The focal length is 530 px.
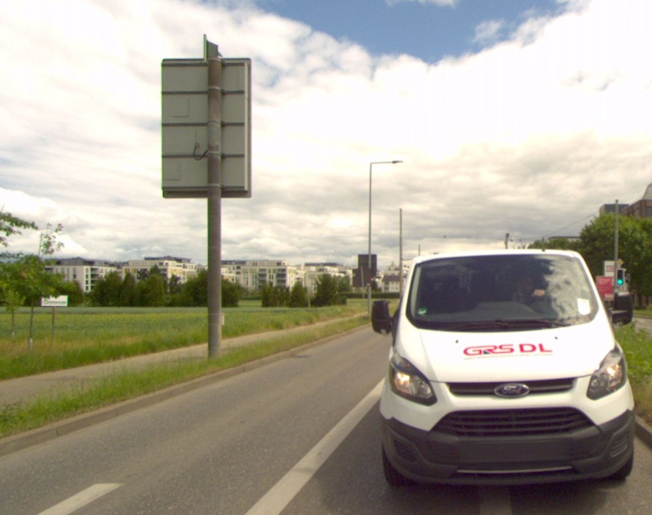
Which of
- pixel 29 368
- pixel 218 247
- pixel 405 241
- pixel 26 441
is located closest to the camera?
pixel 26 441

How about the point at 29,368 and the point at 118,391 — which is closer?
the point at 118,391

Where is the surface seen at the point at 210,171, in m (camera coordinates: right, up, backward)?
(-2.49, 2.02, -14.12)

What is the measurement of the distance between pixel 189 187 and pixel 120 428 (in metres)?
7.87

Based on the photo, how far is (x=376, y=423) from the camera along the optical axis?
12.7 feet

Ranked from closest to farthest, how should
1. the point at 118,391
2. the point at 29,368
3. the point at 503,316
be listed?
the point at 503,316 < the point at 118,391 < the point at 29,368

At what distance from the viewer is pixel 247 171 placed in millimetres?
14415

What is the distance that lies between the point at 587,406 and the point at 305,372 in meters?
9.30

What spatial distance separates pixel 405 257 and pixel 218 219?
4560 centimetres

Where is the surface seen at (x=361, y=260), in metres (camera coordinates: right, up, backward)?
(2.64, -0.24, -35.12)

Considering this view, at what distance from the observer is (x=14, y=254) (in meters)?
23.6

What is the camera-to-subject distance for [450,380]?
3.42m

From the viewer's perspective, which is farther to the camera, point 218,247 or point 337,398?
point 218,247

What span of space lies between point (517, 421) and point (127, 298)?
3217 inches

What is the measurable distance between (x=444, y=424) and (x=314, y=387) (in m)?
7.00

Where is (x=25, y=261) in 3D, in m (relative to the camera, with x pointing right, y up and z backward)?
(-10.67, -0.31, -23.91)

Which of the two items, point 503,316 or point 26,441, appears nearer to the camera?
point 503,316

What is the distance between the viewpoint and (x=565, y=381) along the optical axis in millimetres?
3201

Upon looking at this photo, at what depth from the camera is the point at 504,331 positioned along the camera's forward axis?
12.8 feet

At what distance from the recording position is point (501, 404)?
10.4 feet

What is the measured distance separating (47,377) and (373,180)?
22217mm

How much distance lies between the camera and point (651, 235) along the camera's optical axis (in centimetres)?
6428

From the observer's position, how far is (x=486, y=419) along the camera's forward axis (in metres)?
3.05
